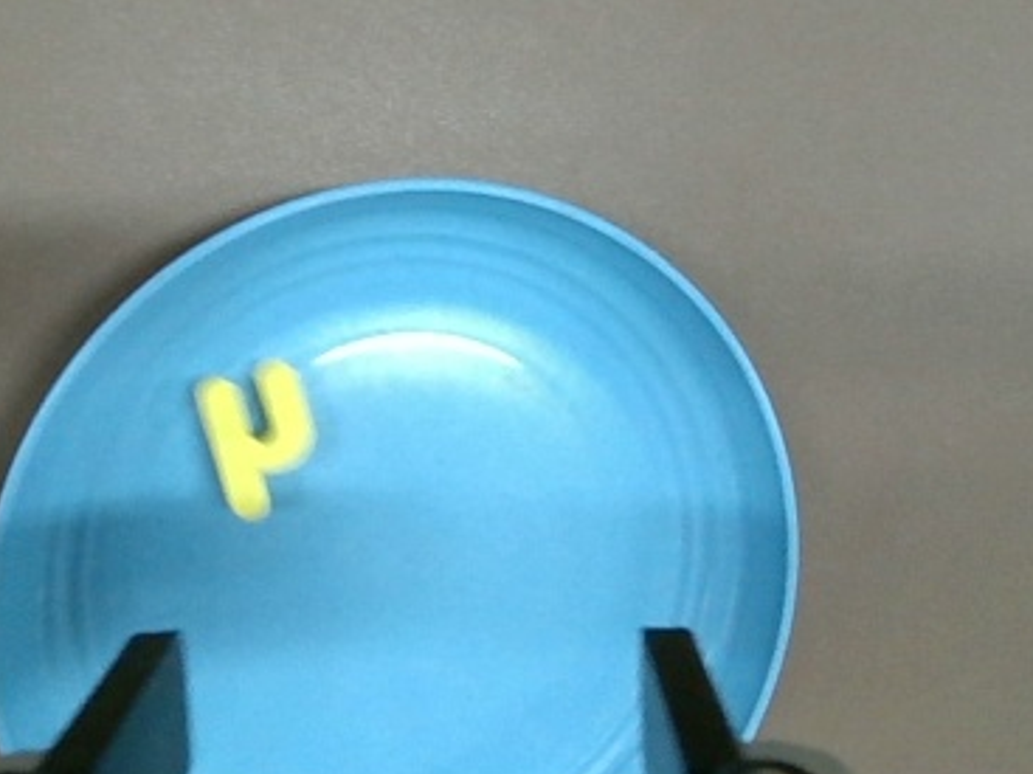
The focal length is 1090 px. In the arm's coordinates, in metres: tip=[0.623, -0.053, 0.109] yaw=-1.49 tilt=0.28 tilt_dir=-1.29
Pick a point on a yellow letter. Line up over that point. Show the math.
Yellow letter: pixel (257, 443)
Where the gripper would land: (317, 487)
Gap right in the picture: about -0.015 m
Gap up in the picture: about 0.013 m
Picture right, in the arm's axes = (cos(yaw), sin(yaw)) = (cos(-1.49), sin(-1.49)) = (0.081, -0.997)
Picture up, in the arm's axes = (-sin(yaw), cos(yaw)) = (0.997, 0.081)
Move = gap right * picture right + gap up * picture up = -0.015 * (0.081, -0.997) + 0.013 * (0.997, 0.081) = (0.012, 0.016) m
New position = tip + move = (0.623, -0.053) + (0.012, 0.016) = (0.635, -0.037) m
Distance to move = sqrt(0.012^2 + 0.016^2) = 0.02000 m
Lined up before moving (within 0.02 m)? 0.02000 >= 0.02, so no
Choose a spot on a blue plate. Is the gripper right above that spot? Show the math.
Blue plate: pixel (508, 522)
Where the gripper would land: (317, 487)
Gap right in the picture: about 0.049 m
Gap up in the picture: about -0.014 m
Picture right, in the arm's axes = (cos(yaw), sin(yaw)) = (cos(-1.49), sin(-1.49)) = (0.081, -0.997)
Picture up, in the arm's axes = (-sin(yaw), cos(yaw)) = (0.997, 0.081)
Move = gap right * picture right + gap up * picture up = 0.049 * (0.081, -0.997) + (-0.014) * (0.997, 0.081) = (-0.010, -0.050) m
New position = tip + move = (0.623, -0.053) + (-0.010, -0.050) = (0.613, -0.103) m
Distance to move = sqrt((-0.010)^2 + (-0.050)^2) = 0.051 m
Lined up (within 0.02 m)? 0.051 >= 0.02, so no
